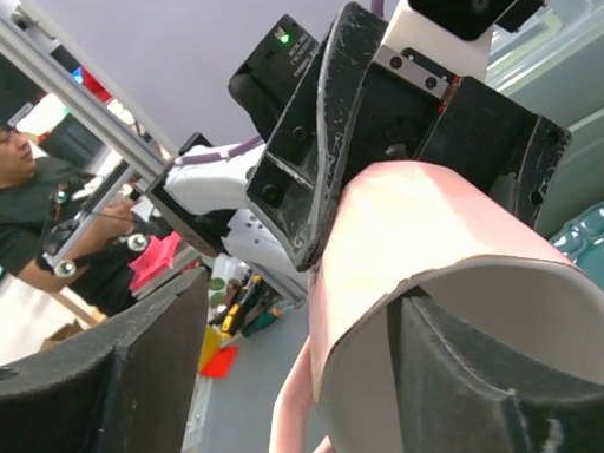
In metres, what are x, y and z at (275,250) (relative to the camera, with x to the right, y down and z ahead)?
(-0.030, 0.027, 0.579)

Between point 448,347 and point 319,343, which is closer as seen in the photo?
point 448,347

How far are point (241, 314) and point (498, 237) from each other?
827mm

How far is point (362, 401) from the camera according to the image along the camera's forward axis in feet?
0.48

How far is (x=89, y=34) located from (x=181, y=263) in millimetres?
782

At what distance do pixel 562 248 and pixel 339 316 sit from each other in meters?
0.50

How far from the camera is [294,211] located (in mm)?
205

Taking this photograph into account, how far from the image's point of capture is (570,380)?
0.237ft

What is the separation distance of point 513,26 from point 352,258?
16.9 centimetres

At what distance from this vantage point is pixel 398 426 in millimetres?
152

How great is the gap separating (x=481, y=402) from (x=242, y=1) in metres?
0.73

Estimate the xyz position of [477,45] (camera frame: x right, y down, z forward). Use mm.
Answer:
(88, -91, 253)

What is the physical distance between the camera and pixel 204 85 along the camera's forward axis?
777 millimetres

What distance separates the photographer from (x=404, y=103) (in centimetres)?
25.0

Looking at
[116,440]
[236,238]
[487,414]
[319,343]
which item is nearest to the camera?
[487,414]

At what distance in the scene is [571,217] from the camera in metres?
0.59

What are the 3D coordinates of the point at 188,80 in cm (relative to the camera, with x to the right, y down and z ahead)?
(-17.3, -22.1, 77.8)

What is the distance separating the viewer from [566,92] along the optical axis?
1.682 ft

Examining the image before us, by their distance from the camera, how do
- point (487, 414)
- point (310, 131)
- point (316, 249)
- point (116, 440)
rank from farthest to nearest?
point (310, 131)
point (316, 249)
point (116, 440)
point (487, 414)

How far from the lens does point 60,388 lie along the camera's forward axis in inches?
2.64

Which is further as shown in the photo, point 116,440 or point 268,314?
point 268,314

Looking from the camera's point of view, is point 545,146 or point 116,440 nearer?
point 116,440

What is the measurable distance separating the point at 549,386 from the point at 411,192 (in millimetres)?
100
